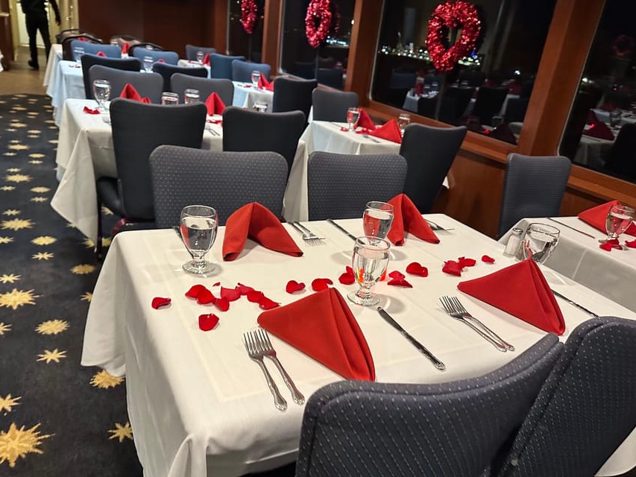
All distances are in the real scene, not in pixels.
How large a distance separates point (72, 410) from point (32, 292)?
0.84 meters

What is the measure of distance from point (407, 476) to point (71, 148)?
2.61 meters

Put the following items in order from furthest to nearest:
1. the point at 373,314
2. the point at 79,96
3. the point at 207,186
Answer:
the point at 79,96
the point at 207,186
the point at 373,314

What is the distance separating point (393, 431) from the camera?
20.9 inches

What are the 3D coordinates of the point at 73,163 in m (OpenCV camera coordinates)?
(-1.12, -0.34, 2.22)

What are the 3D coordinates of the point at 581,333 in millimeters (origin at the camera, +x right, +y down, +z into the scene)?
(378, 136, 696)

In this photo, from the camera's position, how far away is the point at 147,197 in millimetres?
2169

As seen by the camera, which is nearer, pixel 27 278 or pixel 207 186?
pixel 207 186

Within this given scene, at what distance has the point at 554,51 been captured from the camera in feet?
9.35

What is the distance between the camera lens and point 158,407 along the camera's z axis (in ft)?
2.71

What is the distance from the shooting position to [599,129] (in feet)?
9.37

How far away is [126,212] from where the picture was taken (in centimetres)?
218

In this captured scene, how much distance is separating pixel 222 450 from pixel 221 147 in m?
2.01

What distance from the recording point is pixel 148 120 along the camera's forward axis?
2.07 m

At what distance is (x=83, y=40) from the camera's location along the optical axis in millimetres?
5580

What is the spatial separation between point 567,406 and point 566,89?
2.72 metres

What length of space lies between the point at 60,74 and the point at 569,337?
4.86 metres

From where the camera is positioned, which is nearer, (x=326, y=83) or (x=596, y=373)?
(x=596, y=373)

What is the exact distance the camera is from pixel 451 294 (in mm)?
1179

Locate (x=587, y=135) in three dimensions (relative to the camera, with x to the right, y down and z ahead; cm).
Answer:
(162, -62, 292)

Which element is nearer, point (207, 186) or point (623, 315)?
point (623, 315)

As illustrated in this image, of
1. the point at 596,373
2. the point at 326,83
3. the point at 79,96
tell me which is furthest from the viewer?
the point at 326,83

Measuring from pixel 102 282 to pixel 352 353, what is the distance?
0.74 m
